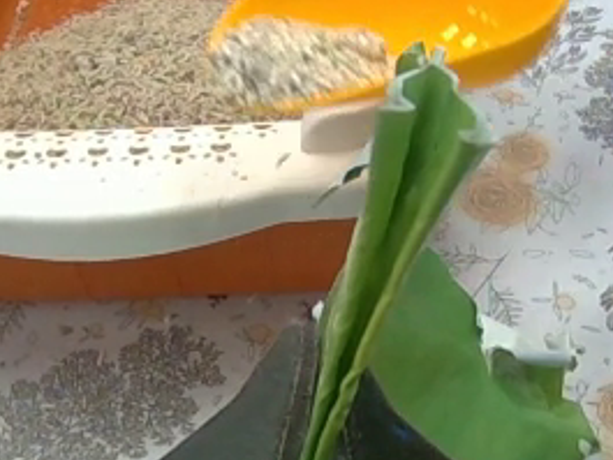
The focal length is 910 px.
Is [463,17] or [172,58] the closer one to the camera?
[463,17]

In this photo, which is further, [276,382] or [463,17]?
[463,17]

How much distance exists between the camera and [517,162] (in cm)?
51.0

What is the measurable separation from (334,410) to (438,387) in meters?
0.07

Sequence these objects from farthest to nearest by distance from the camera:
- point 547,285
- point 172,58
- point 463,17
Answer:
point 172,58
point 547,285
point 463,17

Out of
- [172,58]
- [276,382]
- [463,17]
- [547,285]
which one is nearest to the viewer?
[276,382]

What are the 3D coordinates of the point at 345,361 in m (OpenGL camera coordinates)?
(0.004, -0.014, -0.099)

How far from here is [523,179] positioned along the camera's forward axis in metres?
0.50

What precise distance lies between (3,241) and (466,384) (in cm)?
21.7

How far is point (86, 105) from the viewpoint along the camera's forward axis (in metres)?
0.50

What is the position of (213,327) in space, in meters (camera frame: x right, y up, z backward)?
(-0.044, -0.046, -0.433)

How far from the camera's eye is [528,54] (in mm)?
277

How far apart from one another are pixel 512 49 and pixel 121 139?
165 mm

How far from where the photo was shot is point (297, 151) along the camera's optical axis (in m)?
0.35

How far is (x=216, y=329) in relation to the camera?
1.420 feet

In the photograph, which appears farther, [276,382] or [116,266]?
[116,266]

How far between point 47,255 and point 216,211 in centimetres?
6.5

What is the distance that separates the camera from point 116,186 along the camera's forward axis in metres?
0.34

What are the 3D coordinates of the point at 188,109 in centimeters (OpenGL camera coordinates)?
(-6.4, 6.6, -50.0)

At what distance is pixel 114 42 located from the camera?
0.55 meters

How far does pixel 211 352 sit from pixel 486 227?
6.30 inches

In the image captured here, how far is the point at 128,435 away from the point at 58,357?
5.6 centimetres

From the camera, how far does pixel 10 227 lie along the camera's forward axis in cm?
33.2
